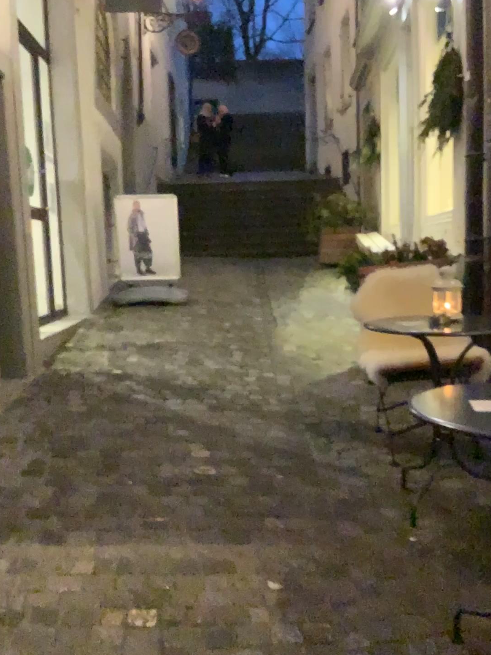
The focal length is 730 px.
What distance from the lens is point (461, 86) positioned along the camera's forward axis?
4226 millimetres

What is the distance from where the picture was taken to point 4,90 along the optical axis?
4586 millimetres

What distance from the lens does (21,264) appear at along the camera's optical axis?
15.7 ft

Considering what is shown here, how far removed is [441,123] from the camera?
4.82m

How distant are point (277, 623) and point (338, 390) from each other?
2443mm

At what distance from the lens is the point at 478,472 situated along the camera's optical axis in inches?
122

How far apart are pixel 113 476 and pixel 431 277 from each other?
1753 millimetres

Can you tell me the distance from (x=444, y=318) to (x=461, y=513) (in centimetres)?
79

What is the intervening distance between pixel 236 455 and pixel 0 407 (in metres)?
1.49

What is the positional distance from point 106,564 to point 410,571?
1.02 m

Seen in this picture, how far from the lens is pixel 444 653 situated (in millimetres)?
1983

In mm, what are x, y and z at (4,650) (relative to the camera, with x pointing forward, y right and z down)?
(2022, -667, 892)

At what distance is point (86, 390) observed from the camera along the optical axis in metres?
4.49

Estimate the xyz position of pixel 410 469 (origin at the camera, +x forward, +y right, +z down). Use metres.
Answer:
(3.23, 0.73, 0.63)

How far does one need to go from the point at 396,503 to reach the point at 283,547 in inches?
22.8

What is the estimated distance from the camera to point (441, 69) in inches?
186

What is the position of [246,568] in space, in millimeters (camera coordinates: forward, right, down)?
(2467, 4, 816)

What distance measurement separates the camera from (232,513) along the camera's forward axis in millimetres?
2871
